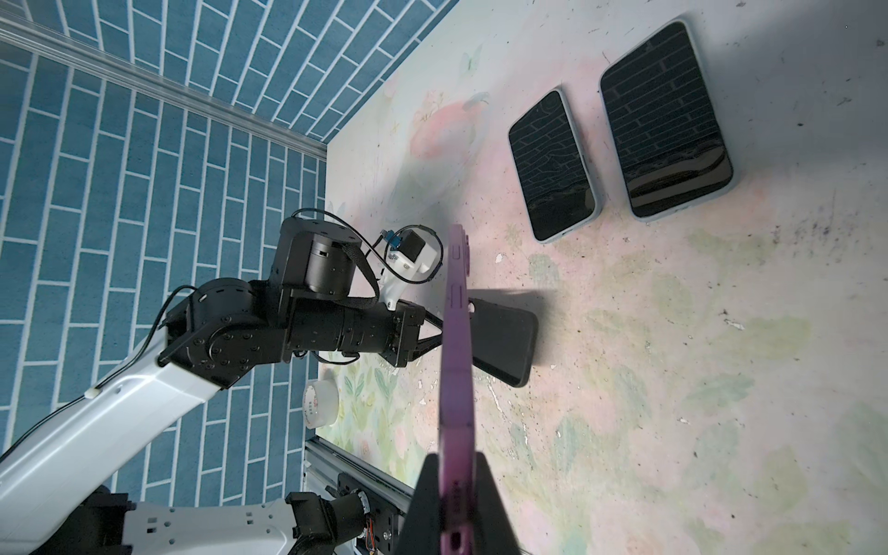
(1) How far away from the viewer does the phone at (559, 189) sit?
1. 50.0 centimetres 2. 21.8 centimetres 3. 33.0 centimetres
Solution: 3
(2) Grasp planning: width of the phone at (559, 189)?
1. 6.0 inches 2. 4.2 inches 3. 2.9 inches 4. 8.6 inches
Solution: 3
